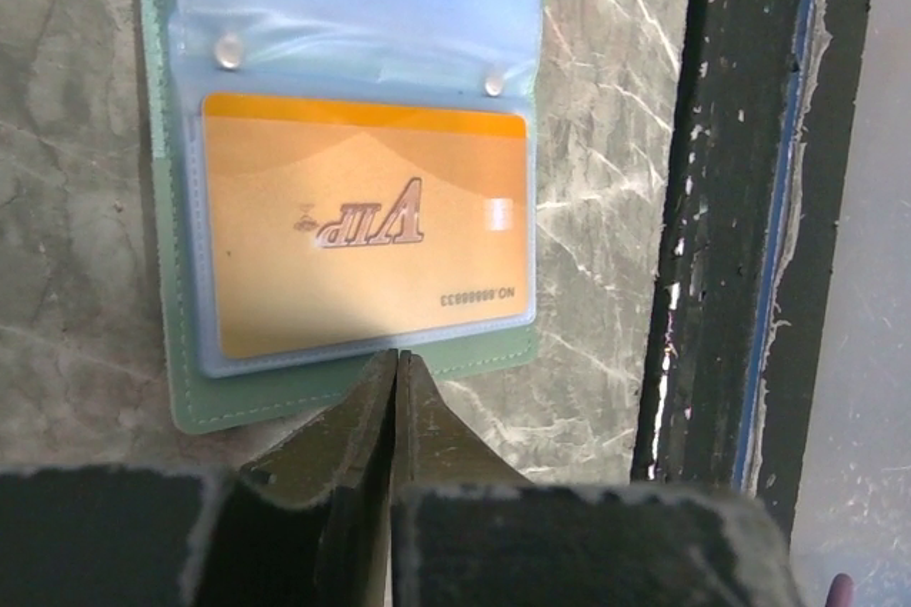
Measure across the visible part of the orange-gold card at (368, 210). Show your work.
Physical span ~ 5.6 cm
Endpoints: (363, 103), (375, 337)
Span in the image = sqrt((375 - 363)**2 + (337 - 103)**2) = 234 px
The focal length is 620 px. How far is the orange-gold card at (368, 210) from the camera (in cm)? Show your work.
Distance = focal length * physical span / span in the image = 620 * 5.6 / 234 = 14.8 cm
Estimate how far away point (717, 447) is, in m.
0.261
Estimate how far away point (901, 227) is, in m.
0.331
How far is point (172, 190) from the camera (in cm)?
12.8
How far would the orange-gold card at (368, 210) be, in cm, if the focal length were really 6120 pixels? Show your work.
Distance = focal length * physical span / span in the image = 6120 * 5.6 / 234 = 146.5 cm
